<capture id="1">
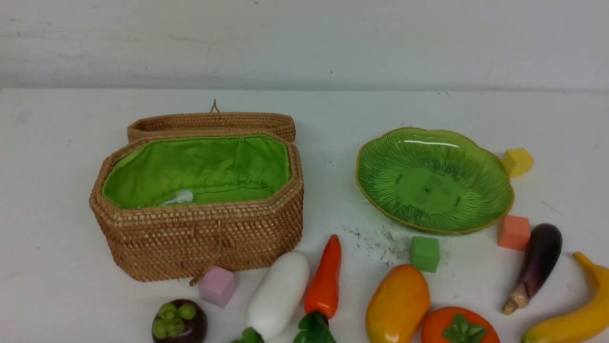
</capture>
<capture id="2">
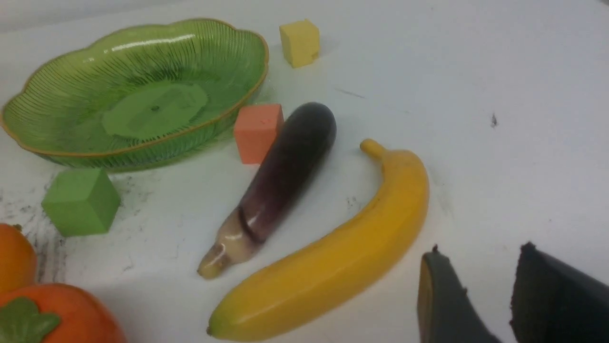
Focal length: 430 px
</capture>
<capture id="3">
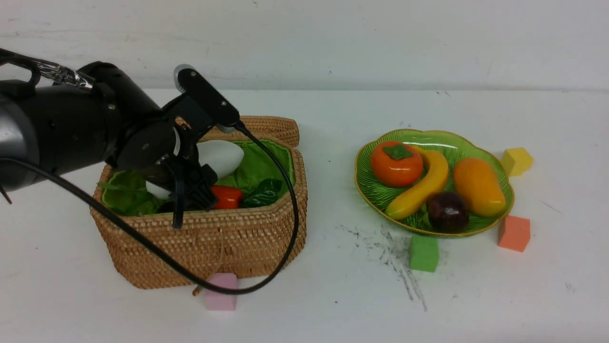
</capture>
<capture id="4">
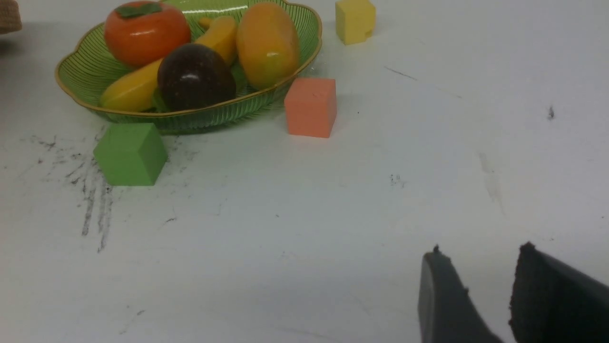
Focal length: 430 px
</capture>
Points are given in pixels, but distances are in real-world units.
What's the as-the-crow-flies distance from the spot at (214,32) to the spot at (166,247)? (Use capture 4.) 24.8 centimetres
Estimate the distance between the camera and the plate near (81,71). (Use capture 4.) 43.0 centimetres
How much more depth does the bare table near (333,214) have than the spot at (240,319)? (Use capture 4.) 5.2 centimetres
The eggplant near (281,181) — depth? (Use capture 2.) 30.1 centimetres
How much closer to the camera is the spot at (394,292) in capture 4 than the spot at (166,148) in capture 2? 9.4 centimetres
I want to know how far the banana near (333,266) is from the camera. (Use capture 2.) 24.1 centimetres
